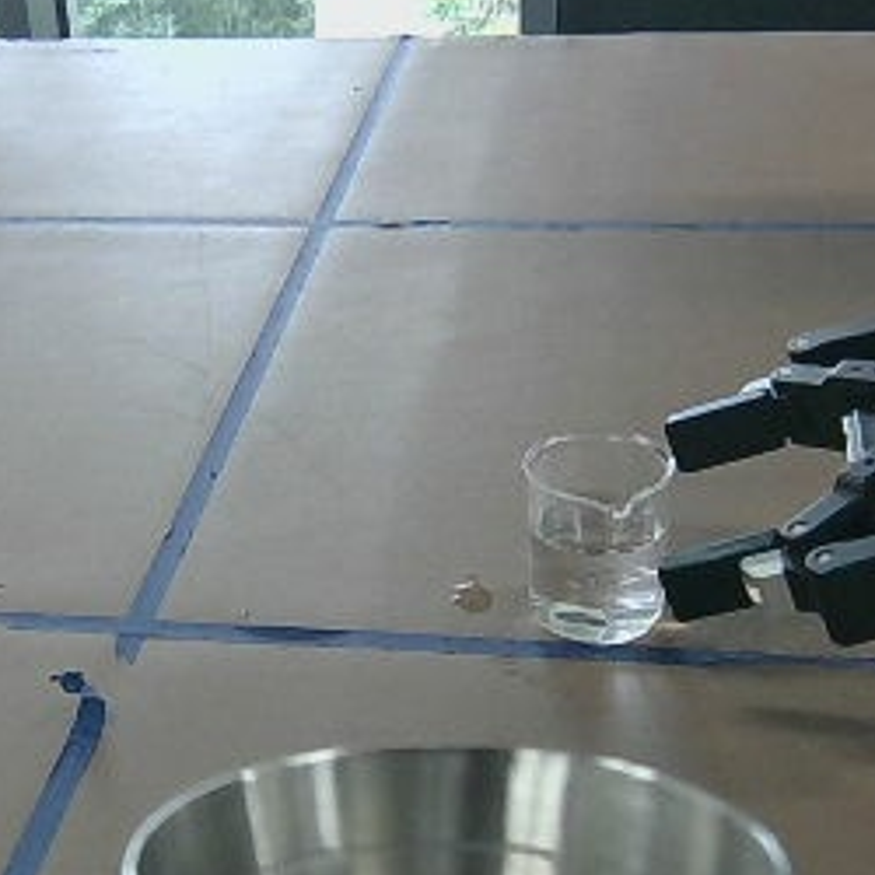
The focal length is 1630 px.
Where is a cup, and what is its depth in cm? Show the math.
Pixel: (589, 484)
Opposite edges: (530, 539), (659, 539)
Apparent size = 659 - 530 = 129 px
Physical size ≈ 4.2 cm
Depth = focal length × physical size / apparent size = 1630 × 4.2 / 129 = 53.1 cm
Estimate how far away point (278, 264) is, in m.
0.864
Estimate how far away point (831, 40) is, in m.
1.179
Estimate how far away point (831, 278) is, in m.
0.805
